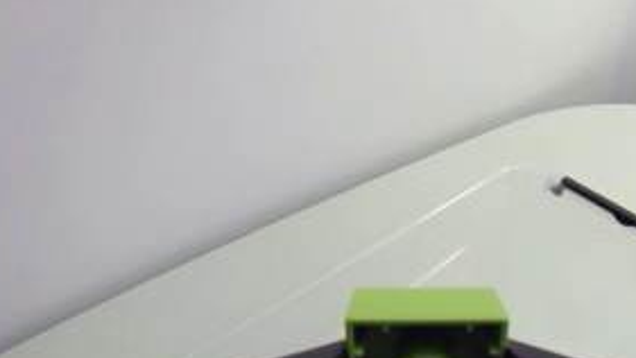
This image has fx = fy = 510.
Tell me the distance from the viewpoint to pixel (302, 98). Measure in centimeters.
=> 55.1 centimeters
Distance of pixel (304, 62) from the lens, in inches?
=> 20.9 inches
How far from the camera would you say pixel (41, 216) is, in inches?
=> 17.6 inches
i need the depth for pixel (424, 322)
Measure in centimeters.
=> 9.2 centimeters
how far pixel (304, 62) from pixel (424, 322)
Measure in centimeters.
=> 46.5 centimeters
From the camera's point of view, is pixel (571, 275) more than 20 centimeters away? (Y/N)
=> Y
